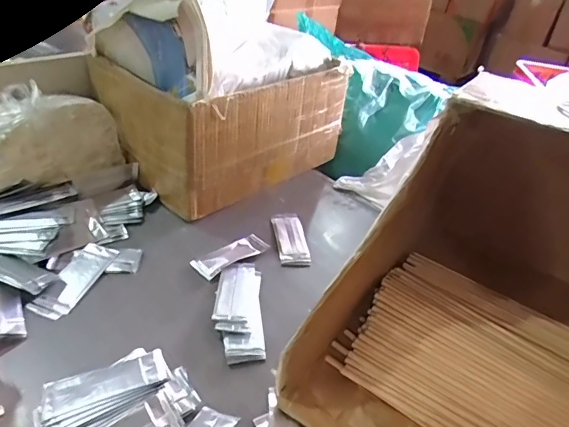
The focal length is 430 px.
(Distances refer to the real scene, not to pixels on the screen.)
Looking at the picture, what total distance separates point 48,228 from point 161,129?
0.220 metres

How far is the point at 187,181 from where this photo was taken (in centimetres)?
68.4

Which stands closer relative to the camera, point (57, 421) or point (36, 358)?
point (57, 421)

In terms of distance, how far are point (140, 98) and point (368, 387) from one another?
1.758 ft

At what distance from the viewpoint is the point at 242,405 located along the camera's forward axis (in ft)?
1.594

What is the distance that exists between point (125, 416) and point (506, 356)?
437 millimetres

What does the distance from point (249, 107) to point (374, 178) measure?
1.193ft

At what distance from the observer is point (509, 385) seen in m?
0.481

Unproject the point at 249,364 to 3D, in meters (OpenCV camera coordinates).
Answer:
(-0.044, 0.187, 0.529)

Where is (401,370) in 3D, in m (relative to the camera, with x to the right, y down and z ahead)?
(0.138, 0.185, 0.503)

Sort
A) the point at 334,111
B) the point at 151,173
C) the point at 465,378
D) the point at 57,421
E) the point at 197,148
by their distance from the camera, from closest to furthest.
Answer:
the point at 57,421
the point at 465,378
the point at 197,148
the point at 151,173
the point at 334,111

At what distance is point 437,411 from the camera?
0.474m

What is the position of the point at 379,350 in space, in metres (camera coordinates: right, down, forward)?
(0.116, 0.167, 0.520)

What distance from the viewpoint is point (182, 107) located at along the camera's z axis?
61.5 centimetres

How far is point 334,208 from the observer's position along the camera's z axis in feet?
2.748

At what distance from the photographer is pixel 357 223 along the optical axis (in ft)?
2.649

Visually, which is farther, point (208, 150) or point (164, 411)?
point (208, 150)

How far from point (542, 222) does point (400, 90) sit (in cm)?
56.4

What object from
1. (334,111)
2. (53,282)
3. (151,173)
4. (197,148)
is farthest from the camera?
(334,111)

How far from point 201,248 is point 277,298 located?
0.159 meters

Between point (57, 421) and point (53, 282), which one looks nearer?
point (57, 421)

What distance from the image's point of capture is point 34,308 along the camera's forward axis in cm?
55.4

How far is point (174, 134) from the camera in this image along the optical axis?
64.6 centimetres
